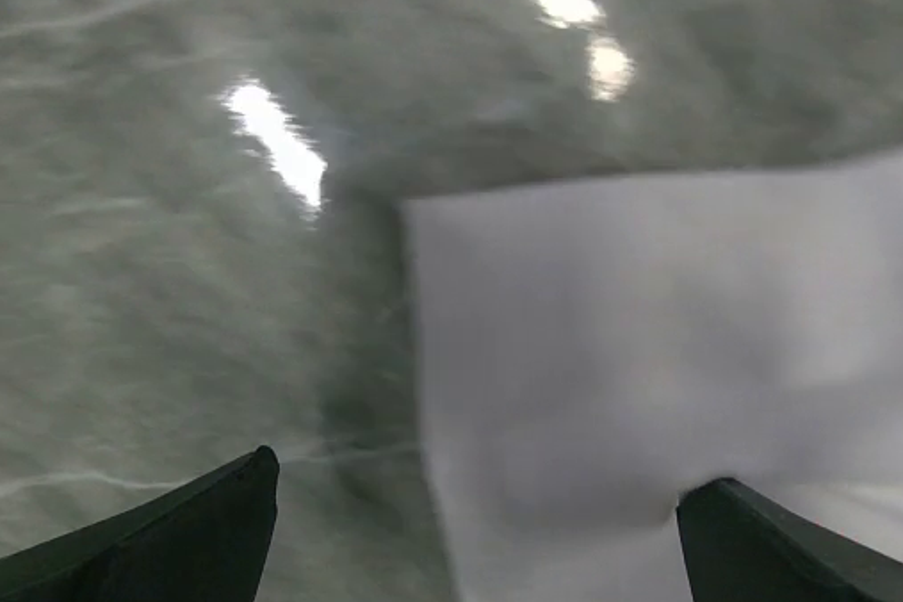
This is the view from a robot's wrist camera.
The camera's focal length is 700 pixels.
(1) Determine the left-right offset of the white cloth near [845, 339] from the fingertips. Measure in cm.
Solution: right 8.5
(2) Quick check: fingertips to the white cloth, along the approach axis, how far? Measure in cm. Digits only.
Solution: 3.1
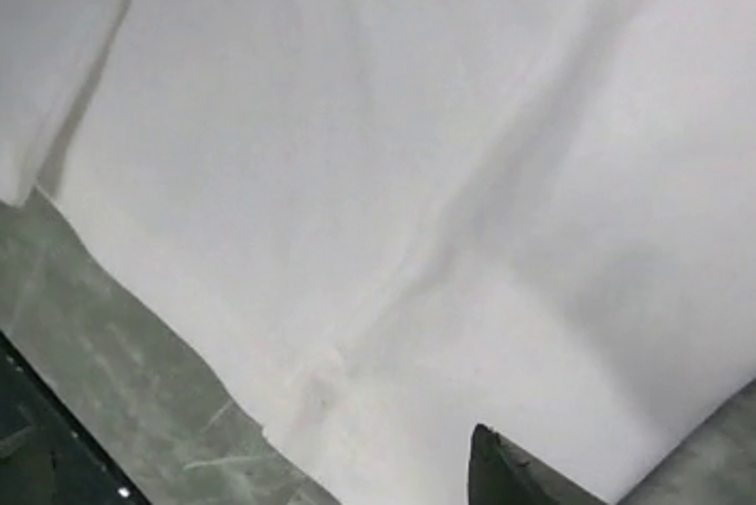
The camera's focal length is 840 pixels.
(3) Determine the left-right offset of the cloth near [518, 135] from the fingertips. Measure in cm.
Solution: right 6.2
(4) Quick check: fingertips to the cloth near [518, 135], along the approach axis, how far? Measure in cm. Digits only.
Solution: 9.2
